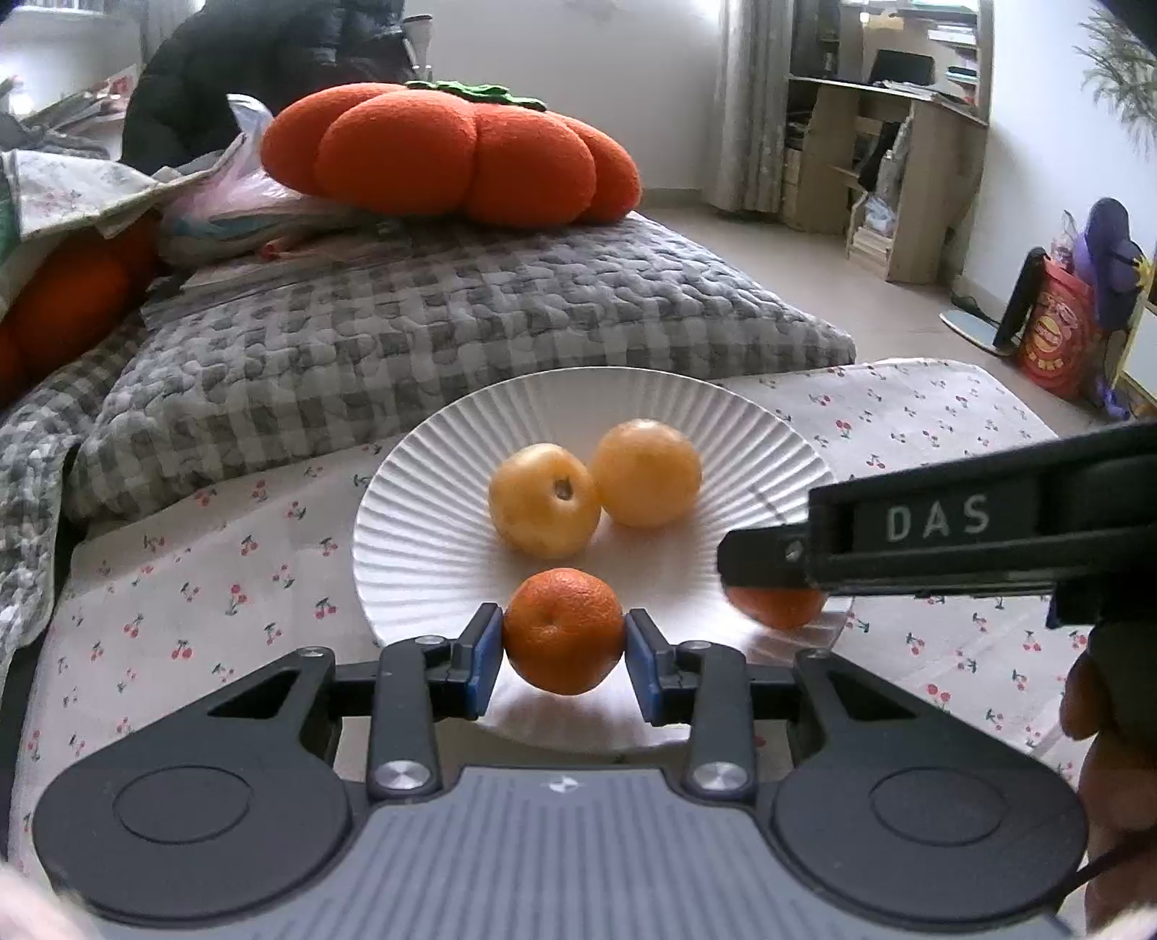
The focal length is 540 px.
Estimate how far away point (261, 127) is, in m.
0.426
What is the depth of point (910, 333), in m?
1.286
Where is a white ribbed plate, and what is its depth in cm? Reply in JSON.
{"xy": [405, 507], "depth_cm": 23.5}
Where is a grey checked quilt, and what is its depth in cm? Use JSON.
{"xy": [434, 311], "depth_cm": 32.6}
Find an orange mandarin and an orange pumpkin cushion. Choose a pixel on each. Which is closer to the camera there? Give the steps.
Orange mandarin: at (565, 624), depth ≈ 12.9 cm
Orange pumpkin cushion: at (448, 157), depth ≈ 33.9 cm
Depths: 12.9 < 33.9
Answer: orange mandarin
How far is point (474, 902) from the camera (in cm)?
4.2
